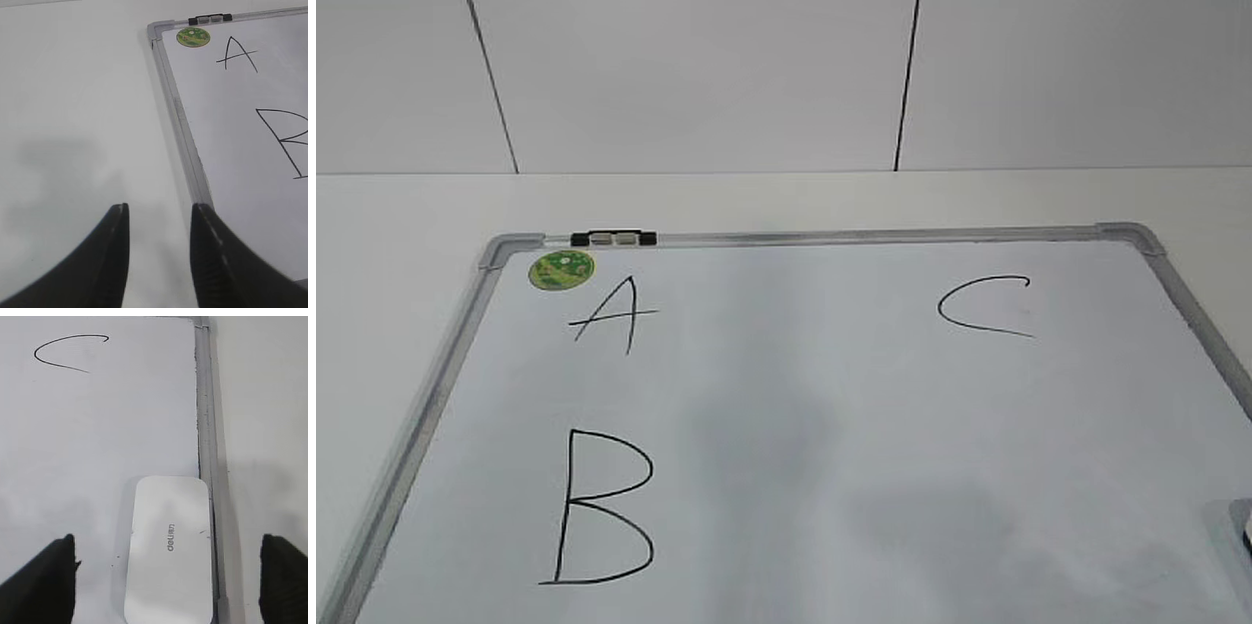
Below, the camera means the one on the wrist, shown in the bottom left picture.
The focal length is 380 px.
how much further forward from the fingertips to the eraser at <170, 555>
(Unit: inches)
5.5 in

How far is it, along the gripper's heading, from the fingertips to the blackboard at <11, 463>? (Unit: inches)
9.8 in

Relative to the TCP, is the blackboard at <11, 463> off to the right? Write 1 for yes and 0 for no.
0

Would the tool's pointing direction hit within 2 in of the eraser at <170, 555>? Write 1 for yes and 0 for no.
0

